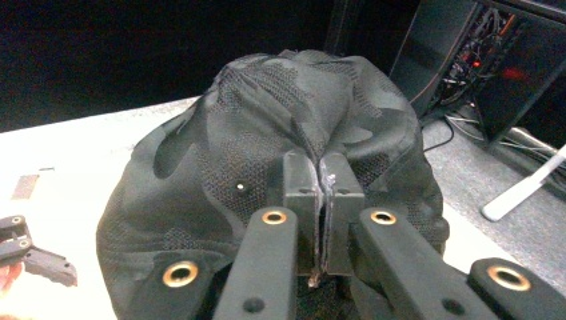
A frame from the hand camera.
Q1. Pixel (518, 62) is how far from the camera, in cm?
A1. 149

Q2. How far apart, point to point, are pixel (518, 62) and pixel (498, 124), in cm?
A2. 34

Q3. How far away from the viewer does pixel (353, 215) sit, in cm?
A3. 8

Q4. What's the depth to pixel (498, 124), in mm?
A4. 1489

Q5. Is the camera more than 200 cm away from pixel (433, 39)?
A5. Nope.

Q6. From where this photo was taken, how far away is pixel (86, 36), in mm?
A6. 971

